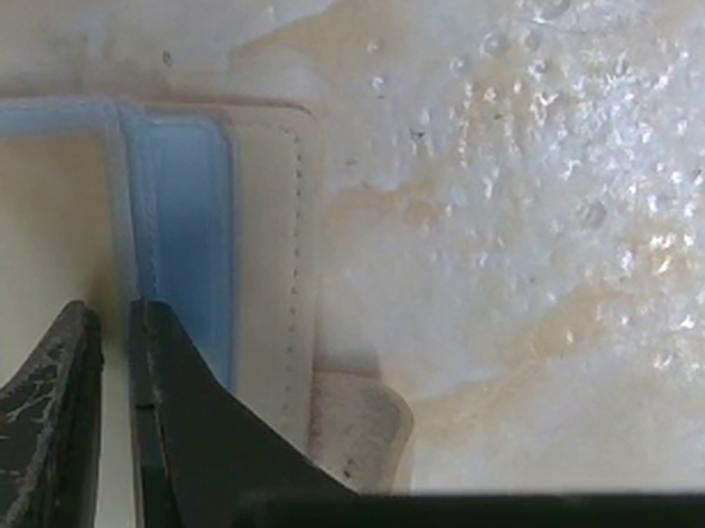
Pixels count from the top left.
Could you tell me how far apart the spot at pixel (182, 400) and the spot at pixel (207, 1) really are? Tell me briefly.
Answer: roughly 2.6 inches
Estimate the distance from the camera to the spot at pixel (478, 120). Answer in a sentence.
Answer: It's about 5.8 inches away.
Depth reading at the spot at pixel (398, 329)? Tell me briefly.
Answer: Roughly 6.2 inches.
